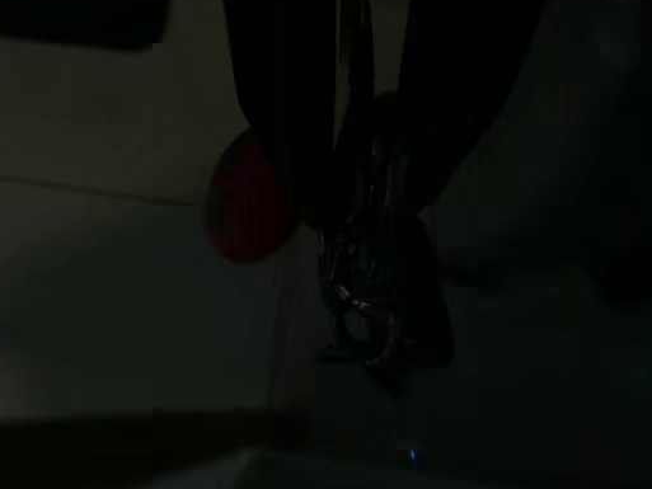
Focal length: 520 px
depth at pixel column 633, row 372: 9.6 centimeters
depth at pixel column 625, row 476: 9.4 centimeters
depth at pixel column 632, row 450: 9.4 centimeters
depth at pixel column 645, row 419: 9.4 centimeters
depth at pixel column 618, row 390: 9.6 centimeters
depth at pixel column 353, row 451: 10.1 centimeters
